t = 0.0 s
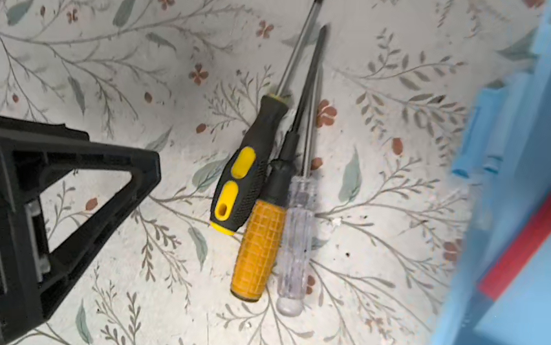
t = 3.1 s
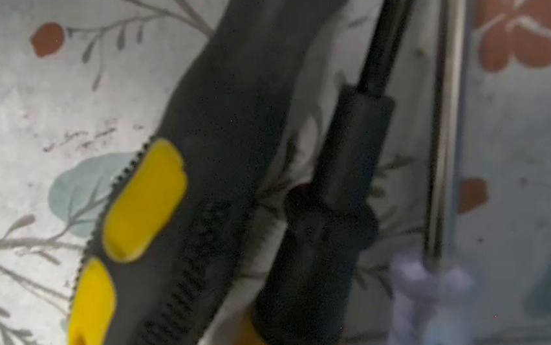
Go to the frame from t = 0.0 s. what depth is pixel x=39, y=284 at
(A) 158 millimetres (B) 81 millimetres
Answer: (A)
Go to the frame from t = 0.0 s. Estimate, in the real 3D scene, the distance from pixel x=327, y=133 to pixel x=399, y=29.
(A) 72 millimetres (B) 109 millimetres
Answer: (A)
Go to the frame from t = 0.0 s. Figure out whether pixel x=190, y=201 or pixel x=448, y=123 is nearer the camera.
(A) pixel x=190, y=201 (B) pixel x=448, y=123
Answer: (B)
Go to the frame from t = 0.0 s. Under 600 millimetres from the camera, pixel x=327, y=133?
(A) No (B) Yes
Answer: (B)
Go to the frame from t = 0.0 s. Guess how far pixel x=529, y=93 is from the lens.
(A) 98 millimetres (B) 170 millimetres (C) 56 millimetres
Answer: (B)
